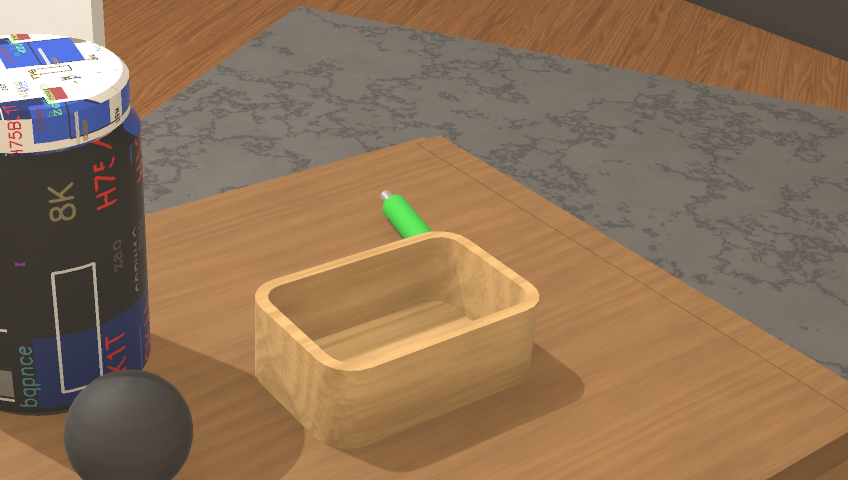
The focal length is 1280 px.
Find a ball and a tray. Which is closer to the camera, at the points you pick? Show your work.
Ball: at (128, 428), depth ≈ 38.6 cm
Tray: at (387, 318), depth ≈ 50.1 cm
Depths: 38.6 < 50.1
Closer to the camera: ball
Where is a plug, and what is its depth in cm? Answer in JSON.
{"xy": [402, 215], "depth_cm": 55.8}
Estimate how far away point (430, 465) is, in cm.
43.1
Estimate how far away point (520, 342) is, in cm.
46.5
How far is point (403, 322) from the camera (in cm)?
50.0
